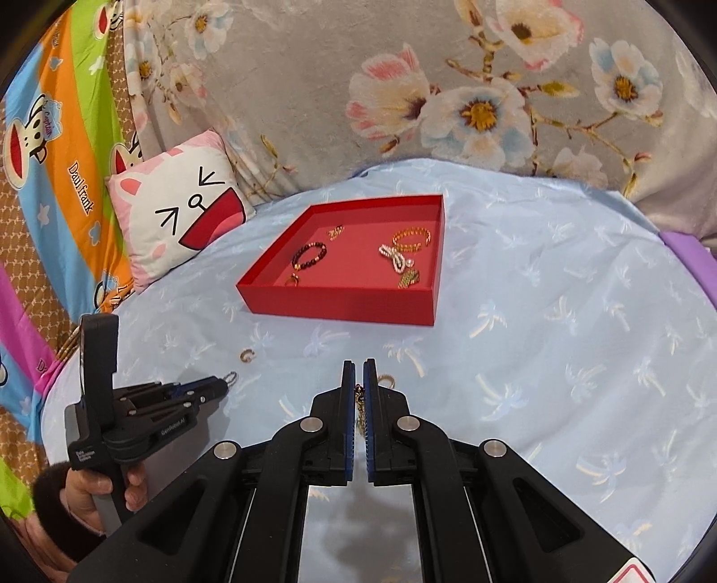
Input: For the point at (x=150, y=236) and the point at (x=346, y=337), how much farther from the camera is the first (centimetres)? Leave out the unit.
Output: 21.0
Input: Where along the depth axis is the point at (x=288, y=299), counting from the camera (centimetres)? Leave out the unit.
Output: 31.0
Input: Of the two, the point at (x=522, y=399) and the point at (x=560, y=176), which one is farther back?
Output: point at (x=560, y=176)
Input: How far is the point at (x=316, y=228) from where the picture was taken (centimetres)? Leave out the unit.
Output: 50.6
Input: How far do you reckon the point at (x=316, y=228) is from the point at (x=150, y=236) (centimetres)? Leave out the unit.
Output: 40.7
